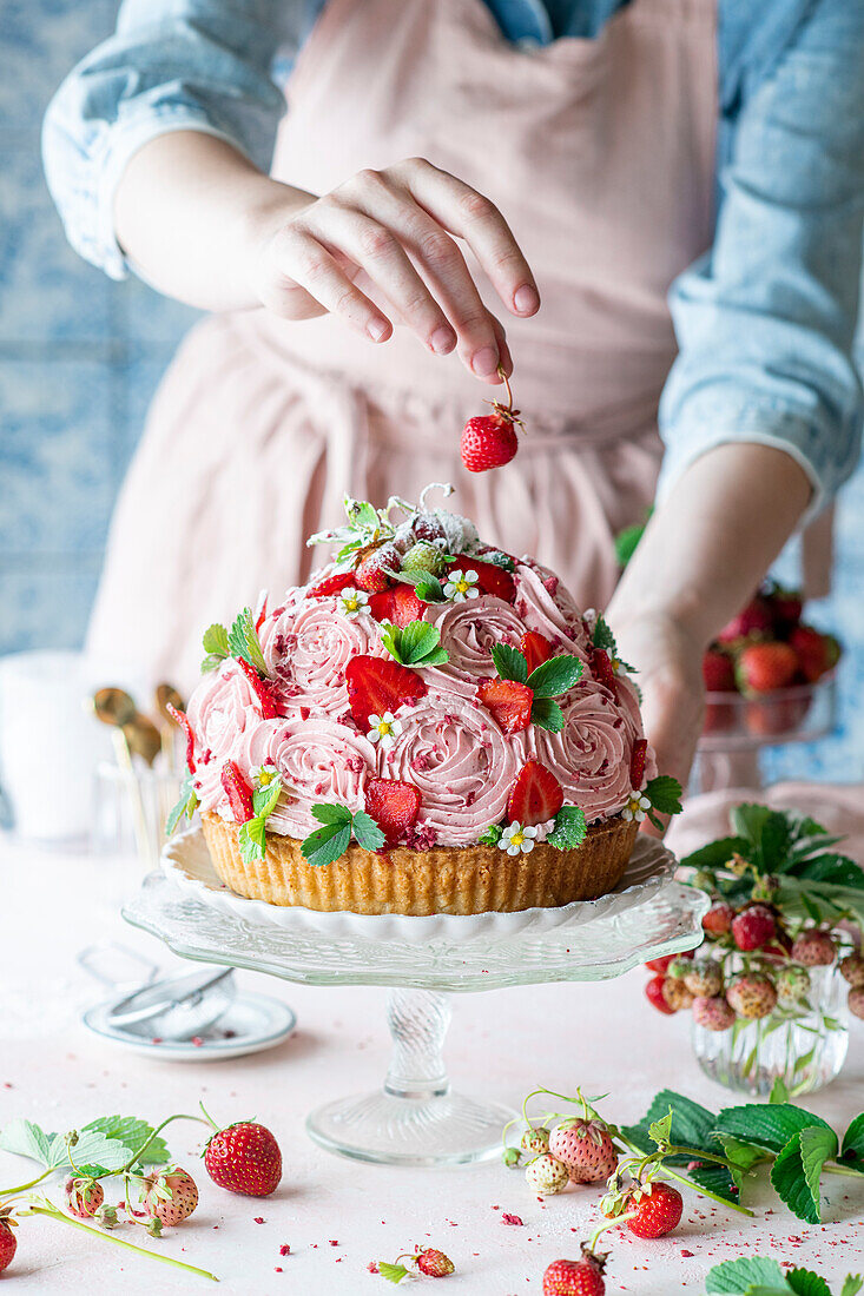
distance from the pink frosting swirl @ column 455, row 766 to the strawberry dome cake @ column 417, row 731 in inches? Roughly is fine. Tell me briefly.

They're about 1 inch apart.

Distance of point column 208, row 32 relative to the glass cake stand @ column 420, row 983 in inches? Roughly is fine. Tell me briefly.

It comes to 26 inches.

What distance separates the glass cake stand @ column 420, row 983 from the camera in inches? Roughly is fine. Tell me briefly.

The depth is 36 inches.

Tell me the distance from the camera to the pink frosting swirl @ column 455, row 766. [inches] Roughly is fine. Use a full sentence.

The pink frosting swirl @ column 455, row 766 sits about 38 inches away.

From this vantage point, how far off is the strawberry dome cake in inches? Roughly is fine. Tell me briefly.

That's 38 inches.

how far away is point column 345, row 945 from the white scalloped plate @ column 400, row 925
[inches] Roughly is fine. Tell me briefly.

Best guess: 1 inch.

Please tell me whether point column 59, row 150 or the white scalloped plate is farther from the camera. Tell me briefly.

It's point column 59, row 150.

